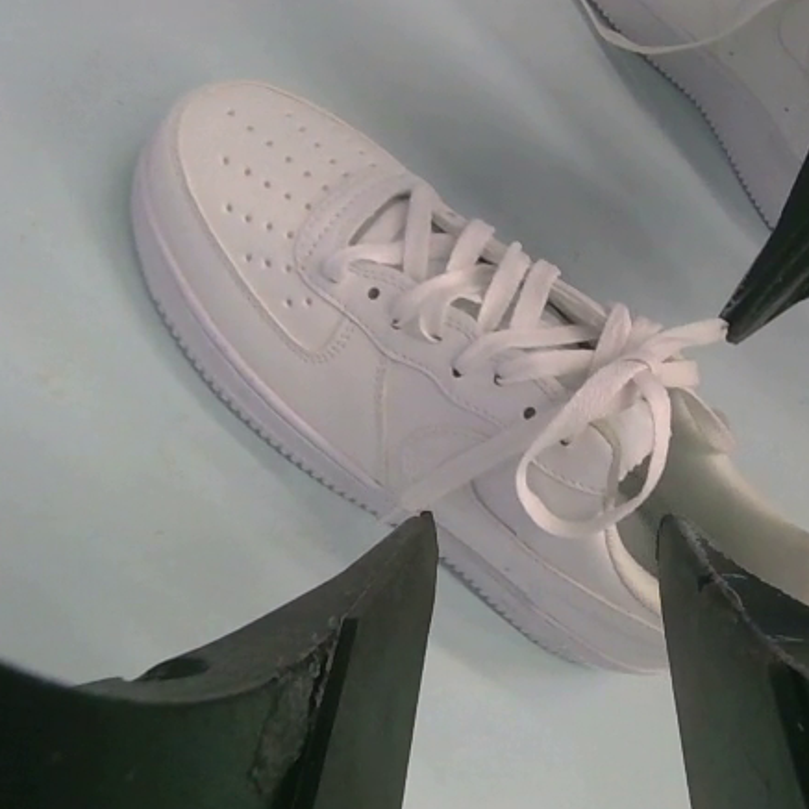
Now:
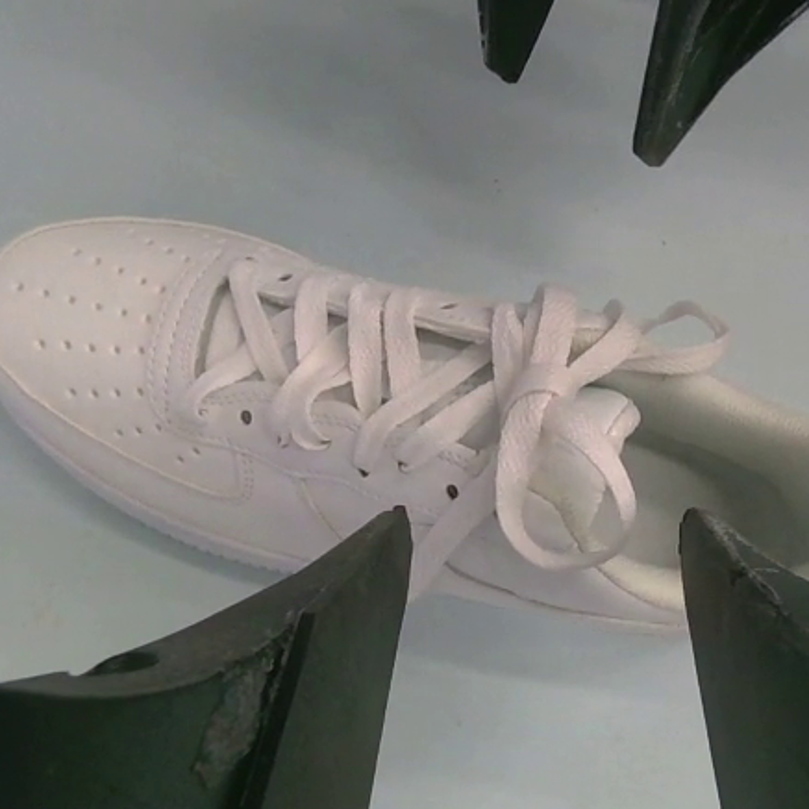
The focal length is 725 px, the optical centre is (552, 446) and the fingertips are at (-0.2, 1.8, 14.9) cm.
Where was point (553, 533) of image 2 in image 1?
[596, 473]
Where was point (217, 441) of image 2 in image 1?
[335, 301]
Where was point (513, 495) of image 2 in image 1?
[589, 425]
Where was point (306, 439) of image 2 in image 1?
[426, 328]
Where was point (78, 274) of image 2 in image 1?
[283, 130]
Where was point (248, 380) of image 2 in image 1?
[392, 267]
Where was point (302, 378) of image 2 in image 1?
[444, 284]
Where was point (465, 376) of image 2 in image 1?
[568, 341]
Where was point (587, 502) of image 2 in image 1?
[632, 458]
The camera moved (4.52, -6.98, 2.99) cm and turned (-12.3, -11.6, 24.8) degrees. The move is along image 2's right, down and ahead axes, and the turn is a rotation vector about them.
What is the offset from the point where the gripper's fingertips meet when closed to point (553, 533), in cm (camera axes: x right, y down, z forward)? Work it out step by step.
Same point in image 1: (596, 473)
Lens distortion: small
Corrected for the turn = (596, 473) rotated by (12.3, 11.6, -24.8) degrees = (719, 264)
Shift in y = 264 − 533 = -269 px
Pixels from centre = 264 − 446 = -182 px
Depth = (focal length × move down − pixels from centre × move ahead) ÷ shift = (725 × (-6.98) − (-182) × 2.99) ÷ (-269) = (-5060.5 − (-544.18)) ÷ (-269) = -4516.32 ÷ (-269) = 16.8 cm
Right of the camera = (x − centre x) × depth ÷ focal length = (553 − 552) × 16.8 ÷ 725 = 0.0 cm
Down from the camera = (y − centre y) × depth ÷ focal length = (533 − 446) × 16.8 ÷ 725 = 2.0 cm
From the fingertips = (right, down, depth) − fingertips = (0.0, 2.0, 16.8) − (-0.2, 1.8, 14.9) = (0.2, 0.2, 1.9) cm
Is that point where the fingertips would close? maybe
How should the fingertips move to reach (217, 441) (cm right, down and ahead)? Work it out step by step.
Same point in image 1: (335, 301)
Lens distortion: small
Corrected for the turn = (335, 301) rotated by (12.3, 11.6, -24.8) degrees = (403, 222)
Shift in y = 222 − 441 = -219 px
Pixels from centre = 222 − 446 = -224 px
Depth = (focal length × move down − pixels from centre × move ahead) ÷ shift = (725 × (-6.98) − (-224) × 2.99) ÷ (-219) = (-5060.5 − (-669.76)) ÷ (-219) = -4390.74 ÷ (-219) = 20.0 cm
Right of the camera = (x − centre x) × depth ÷ focal length = (217 − 552) × 20.0 ÷ 725 = -9.2 cm
Down from the camera = (y − centre y) × depth ÷ focal length = (441 − 446) × 20.0 ÷ 725 = -0.1 cm
From the fingertips = (right, down, depth) − fingertips = (-9.2, -0.1, 20.0) − (-0.2, 1.8, 14.9) = (-9.0, -1.9, 5.1) cm
Is that point where the fingertips would close? no
